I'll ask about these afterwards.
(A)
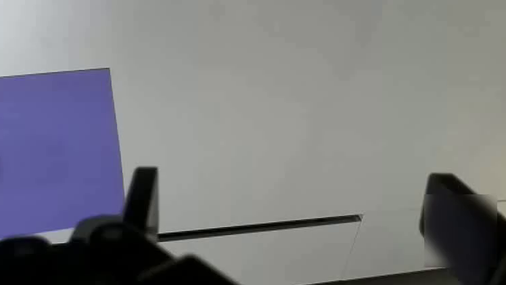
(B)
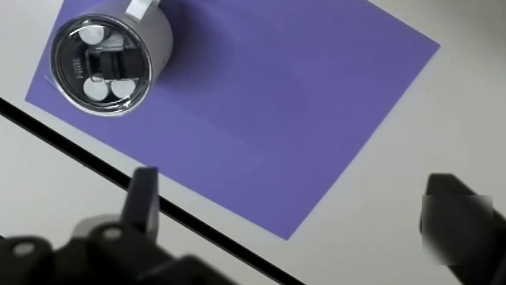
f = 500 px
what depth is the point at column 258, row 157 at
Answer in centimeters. 53.2 cm
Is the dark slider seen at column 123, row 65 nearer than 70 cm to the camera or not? yes
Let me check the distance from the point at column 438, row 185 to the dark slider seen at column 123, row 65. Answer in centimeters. 29.0 cm
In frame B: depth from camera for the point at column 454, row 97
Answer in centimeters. 49.4 cm
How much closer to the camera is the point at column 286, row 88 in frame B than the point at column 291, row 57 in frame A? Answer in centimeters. 20.5 cm
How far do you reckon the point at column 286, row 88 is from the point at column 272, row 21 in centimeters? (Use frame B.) 6.8 cm
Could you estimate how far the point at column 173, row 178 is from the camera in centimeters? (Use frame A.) 75.0 cm
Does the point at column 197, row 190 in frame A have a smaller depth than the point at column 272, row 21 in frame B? no
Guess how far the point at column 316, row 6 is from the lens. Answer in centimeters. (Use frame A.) 66.9 cm
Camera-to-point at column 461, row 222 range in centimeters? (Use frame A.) 14.6 cm
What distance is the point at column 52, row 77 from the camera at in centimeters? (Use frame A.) 60.0 cm
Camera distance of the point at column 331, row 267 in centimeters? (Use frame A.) 99.5 cm
